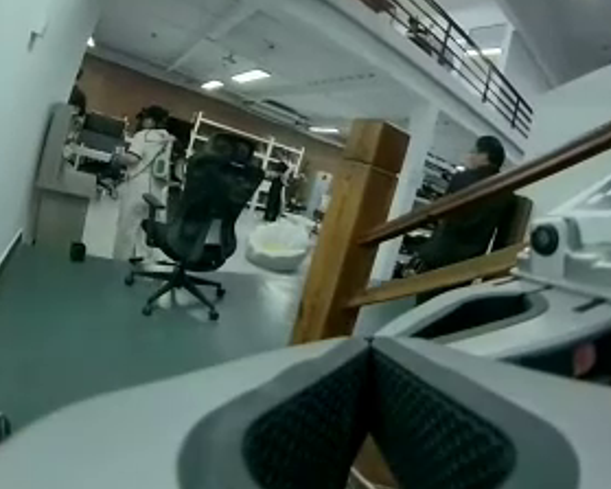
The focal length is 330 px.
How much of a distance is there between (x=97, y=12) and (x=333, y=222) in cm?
313.7

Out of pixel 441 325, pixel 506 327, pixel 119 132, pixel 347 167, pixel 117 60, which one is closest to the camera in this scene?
pixel 506 327

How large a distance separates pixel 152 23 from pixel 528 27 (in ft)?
20.96

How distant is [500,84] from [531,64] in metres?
1.40

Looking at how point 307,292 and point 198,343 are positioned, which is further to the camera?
point 198,343

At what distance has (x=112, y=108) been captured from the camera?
5.38 metres

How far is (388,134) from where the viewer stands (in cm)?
99.1

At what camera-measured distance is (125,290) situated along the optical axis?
7.165 ft

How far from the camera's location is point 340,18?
2679mm

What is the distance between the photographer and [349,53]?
3128 millimetres

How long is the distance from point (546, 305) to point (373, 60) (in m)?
3.54

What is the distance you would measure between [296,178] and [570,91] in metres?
5.04

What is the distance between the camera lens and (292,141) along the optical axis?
20.506ft

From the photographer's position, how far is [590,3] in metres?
3.21

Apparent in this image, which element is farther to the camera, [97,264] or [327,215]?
[97,264]

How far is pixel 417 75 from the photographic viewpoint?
336.7cm

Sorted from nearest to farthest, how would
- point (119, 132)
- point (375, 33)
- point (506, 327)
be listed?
point (506, 327), point (375, 33), point (119, 132)

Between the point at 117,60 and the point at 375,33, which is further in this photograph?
the point at 117,60

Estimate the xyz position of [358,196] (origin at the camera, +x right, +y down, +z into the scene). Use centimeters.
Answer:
(16.4, -15.1, 103.1)

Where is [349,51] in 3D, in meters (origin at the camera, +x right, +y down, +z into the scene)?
(0.418, -2.023, 3.089)

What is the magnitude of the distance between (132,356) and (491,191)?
5.615 feet

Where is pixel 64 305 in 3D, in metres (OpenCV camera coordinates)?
(-1.369, 0.387, 1.757)

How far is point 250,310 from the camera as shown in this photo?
8.258 feet
